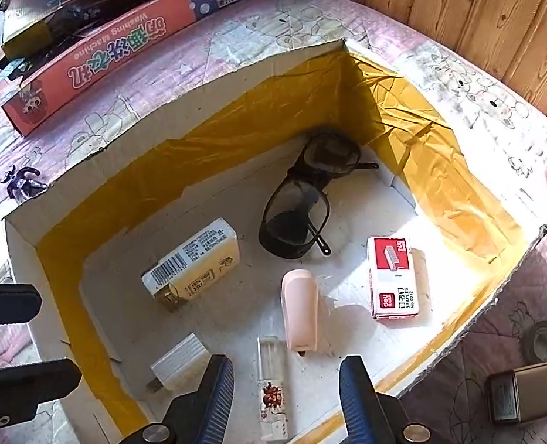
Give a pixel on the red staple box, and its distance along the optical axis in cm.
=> (394,278), 28.2 cm
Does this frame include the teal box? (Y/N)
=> N
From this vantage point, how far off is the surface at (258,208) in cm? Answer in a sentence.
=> From where the picture was taken, the surface at (258,208) is about 32.6 cm away.
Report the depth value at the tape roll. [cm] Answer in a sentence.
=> From the viewpoint of this photo, the tape roll is 25.5 cm away.
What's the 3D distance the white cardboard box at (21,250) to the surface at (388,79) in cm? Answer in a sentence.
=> Going straight from the white cardboard box at (21,250) to the surface at (388,79) covers 30.1 cm.
